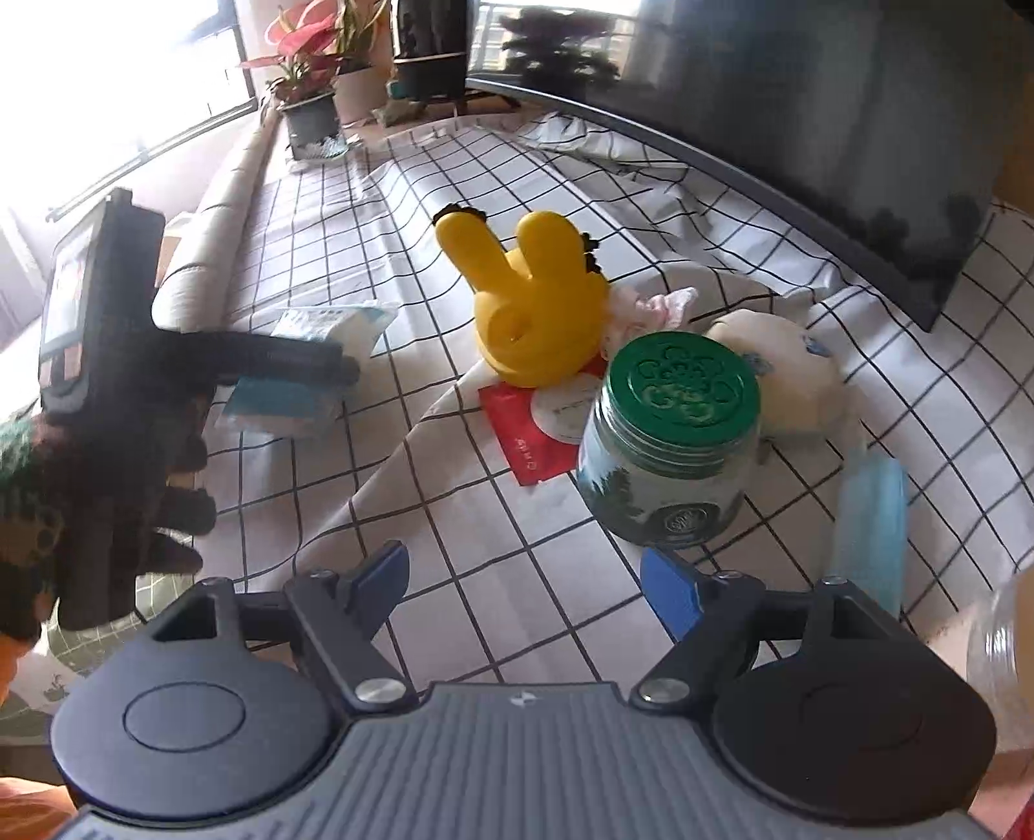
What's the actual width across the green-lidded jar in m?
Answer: Approx. 0.066 metres
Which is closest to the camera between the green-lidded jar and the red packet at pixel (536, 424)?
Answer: The green-lidded jar
